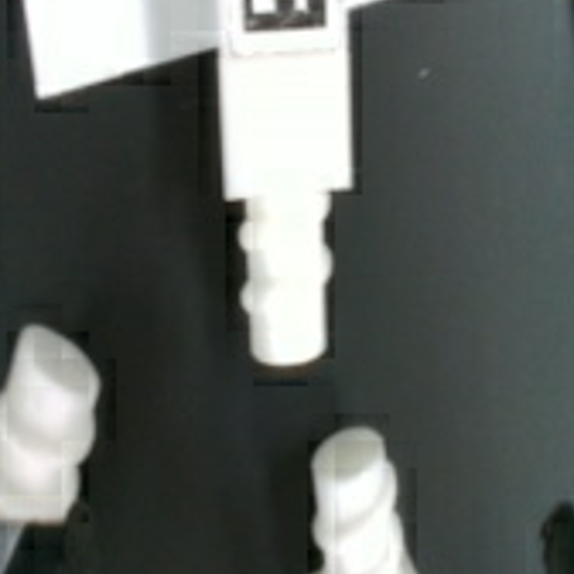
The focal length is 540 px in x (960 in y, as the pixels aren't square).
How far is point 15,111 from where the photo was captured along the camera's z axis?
15.0 centimetres

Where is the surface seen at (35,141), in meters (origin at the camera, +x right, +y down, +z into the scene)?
(-0.071, -0.023, 0.152)

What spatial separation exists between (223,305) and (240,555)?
0.045m

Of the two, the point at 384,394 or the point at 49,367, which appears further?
the point at 384,394

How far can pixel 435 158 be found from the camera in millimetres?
164

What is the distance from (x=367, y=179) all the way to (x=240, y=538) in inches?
2.92

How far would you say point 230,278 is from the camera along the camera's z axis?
0.530 ft

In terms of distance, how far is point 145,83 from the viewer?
153mm

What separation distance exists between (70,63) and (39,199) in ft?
0.077

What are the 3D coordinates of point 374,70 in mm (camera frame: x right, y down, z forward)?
(26, -36, 160)

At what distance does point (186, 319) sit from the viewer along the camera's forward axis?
0.161m

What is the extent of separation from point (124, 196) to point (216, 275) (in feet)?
0.096

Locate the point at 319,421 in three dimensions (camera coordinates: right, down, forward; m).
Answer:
(0.010, 0.024, 0.169)

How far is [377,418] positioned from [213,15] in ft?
0.280

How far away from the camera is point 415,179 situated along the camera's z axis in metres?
0.164

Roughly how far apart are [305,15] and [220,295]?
0.056m

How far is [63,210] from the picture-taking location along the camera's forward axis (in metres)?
0.155

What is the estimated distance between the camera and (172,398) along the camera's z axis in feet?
0.536

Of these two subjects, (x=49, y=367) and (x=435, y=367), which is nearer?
(x=49, y=367)

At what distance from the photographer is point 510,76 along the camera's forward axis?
164mm
